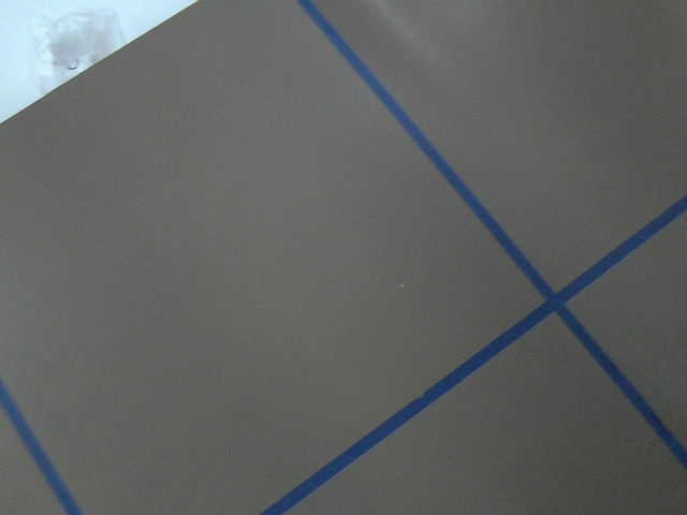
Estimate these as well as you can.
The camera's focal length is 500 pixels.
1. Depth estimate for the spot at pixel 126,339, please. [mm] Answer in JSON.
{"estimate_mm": 401}
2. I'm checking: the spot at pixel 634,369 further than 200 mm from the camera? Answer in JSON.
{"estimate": true}
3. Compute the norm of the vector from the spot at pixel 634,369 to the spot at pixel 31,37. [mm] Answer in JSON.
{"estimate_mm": 700}
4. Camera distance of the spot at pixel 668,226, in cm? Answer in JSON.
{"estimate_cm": 41.3}
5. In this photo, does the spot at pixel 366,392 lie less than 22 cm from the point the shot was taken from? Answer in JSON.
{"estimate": false}
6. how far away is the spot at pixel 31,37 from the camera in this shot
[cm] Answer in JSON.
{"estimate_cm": 56.5}
